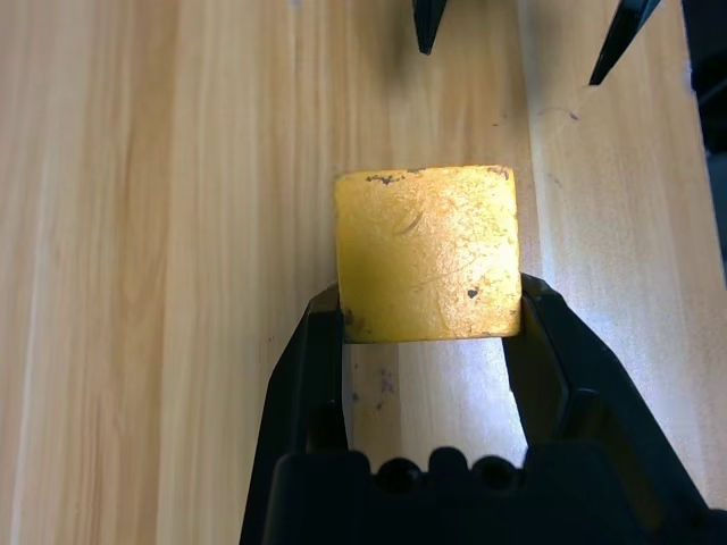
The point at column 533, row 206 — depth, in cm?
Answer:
About 25.2 centimetres
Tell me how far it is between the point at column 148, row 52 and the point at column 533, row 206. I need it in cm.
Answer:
About 25.8 centimetres
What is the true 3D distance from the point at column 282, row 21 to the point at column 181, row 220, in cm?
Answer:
About 14.1 centimetres
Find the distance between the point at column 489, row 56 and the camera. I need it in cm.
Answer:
About 26.5 centimetres
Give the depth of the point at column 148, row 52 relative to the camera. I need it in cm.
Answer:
About 28.6 centimetres
